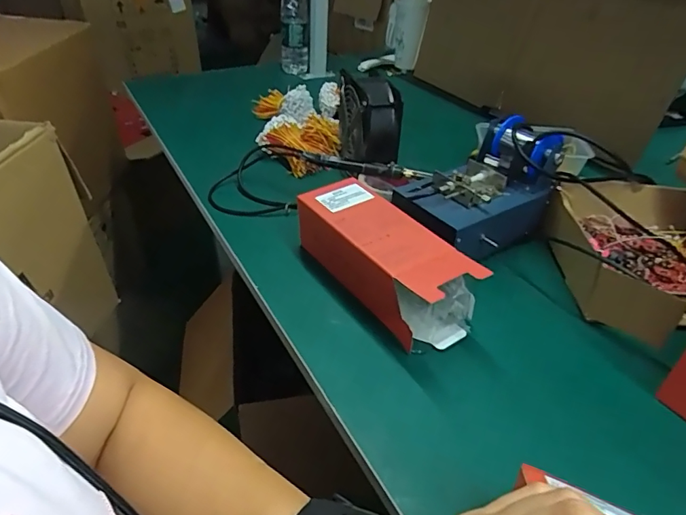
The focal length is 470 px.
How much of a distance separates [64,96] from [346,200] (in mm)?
1028

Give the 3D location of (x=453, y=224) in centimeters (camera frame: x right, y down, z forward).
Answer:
(12.7, -3.8, 53.6)

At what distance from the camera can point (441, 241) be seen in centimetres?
49.0

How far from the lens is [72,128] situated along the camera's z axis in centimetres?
122.1

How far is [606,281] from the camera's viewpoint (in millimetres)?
477

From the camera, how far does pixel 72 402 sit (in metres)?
0.28

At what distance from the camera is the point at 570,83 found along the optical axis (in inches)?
49.41

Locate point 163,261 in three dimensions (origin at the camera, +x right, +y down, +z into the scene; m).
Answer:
(-0.589, 0.012, 1.529)

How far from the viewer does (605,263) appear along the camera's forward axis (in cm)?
47.0

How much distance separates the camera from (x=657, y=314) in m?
0.47

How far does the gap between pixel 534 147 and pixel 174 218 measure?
1216 millimetres

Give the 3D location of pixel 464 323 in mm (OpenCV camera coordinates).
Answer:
(128, 70, 493)

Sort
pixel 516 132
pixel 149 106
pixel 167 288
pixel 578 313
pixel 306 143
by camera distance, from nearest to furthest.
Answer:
pixel 578 313
pixel 516 132
pixel 306 143
pixel 149 106
pixel 167 288

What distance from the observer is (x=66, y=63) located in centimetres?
119.5

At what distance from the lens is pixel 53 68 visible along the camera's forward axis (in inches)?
46.20

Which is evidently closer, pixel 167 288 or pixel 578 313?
pixel 578 313

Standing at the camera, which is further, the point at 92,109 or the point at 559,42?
the point at 92,109

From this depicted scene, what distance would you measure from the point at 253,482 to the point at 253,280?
286 millimetres

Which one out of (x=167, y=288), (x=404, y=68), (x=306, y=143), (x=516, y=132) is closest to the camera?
(x=516, y=132)

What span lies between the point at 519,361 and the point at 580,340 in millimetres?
75

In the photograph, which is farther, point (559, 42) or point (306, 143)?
point (559, 42)

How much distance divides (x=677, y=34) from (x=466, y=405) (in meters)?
0.93

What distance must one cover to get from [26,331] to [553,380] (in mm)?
429
